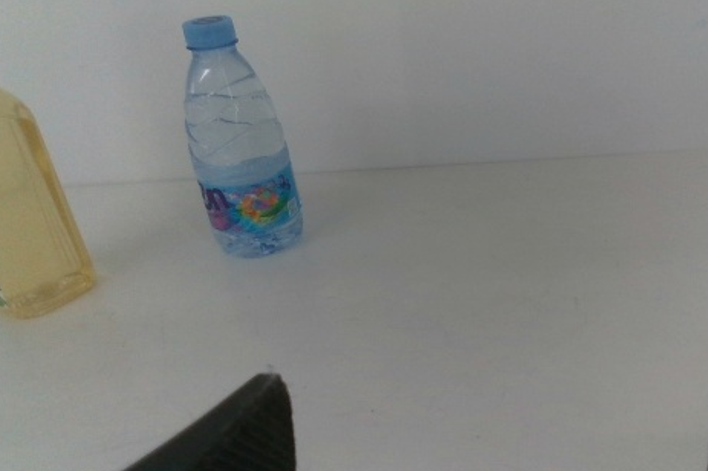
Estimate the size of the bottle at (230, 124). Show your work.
Physical size ≈ 16.7 cm
Opposite edges: (200, 18), (267, 252)
Apparent size = sqrt((267 - 200)^2 + (252 - 18)^2) = 243 px
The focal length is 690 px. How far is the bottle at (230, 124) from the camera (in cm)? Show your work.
Depth = focal length * physical size / apparent size = 690 * 16.7 / 243 = 47.4 cm
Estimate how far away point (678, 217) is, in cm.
53.4
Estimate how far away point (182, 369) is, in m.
0.41
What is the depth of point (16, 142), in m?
0.43
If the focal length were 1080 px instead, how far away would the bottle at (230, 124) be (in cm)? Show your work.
Depth = focal length * physical size / apparent size = 1080 * 16.7 / 243 = 74.2 cm
